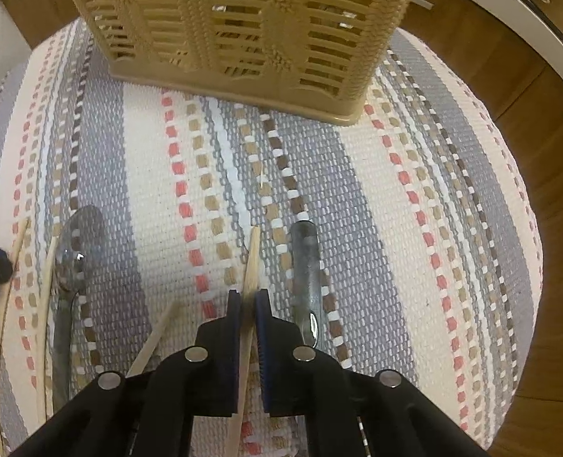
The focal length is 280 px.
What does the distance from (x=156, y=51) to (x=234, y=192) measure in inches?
3.88

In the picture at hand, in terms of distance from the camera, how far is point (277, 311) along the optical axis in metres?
0.13

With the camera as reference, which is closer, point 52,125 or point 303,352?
point 303,352

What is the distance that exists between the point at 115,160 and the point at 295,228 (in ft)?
0.37

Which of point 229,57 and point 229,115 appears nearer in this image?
point 229,57

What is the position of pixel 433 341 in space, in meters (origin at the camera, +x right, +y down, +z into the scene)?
(0.087, 0.061, 0.129)

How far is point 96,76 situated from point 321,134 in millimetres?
177

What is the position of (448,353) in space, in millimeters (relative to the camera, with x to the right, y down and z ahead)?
(99, 71, 128)

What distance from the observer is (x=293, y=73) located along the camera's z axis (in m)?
0.13

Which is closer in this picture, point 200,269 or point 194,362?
point 194,362

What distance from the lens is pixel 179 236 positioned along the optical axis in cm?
13.1

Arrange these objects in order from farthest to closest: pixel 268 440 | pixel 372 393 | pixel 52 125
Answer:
1. pixel 52 125
2. pixel 268 440
3. pixel 372 393

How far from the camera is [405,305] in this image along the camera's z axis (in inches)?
5.24

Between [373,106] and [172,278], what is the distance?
0.16 metres

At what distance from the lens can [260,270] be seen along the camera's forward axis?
0.13 metres

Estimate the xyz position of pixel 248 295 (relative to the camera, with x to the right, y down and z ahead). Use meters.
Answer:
(-0.015, 0.031, 0.126)

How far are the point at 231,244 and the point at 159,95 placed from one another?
0.368 feet

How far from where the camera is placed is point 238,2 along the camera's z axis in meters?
0.09

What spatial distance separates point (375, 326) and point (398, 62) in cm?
19.8

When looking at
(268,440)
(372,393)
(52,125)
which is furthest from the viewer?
(52,125)

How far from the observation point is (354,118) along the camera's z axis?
0.15m

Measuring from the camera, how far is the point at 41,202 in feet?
0.41

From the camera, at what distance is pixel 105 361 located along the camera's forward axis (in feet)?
0.36
